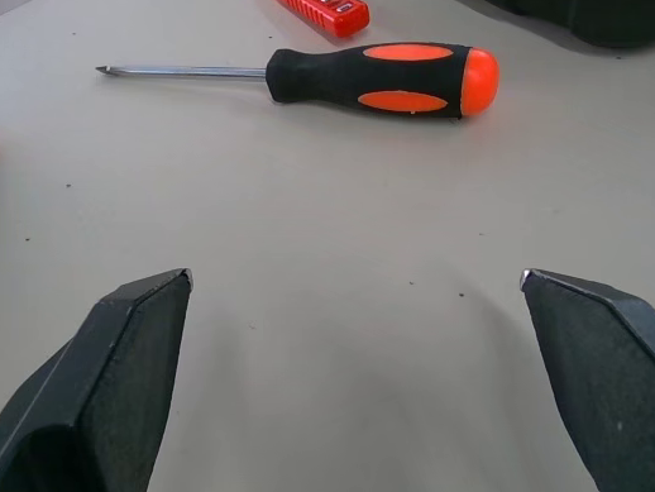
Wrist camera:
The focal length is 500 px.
Is the surface at (344,349) farther from the camera than the surface at (529,55), or is it the other way around?
the surface at (529,55)
How far is the screwdriver at (368,76) from where the picture was taken, in metres?
0.171 metres
